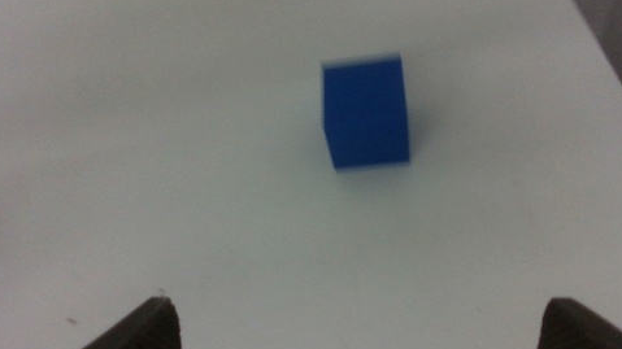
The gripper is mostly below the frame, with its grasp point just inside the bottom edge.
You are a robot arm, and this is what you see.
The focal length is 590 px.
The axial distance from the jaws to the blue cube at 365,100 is 9.5 inches.
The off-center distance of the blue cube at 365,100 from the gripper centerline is 0.7 inches to the right.
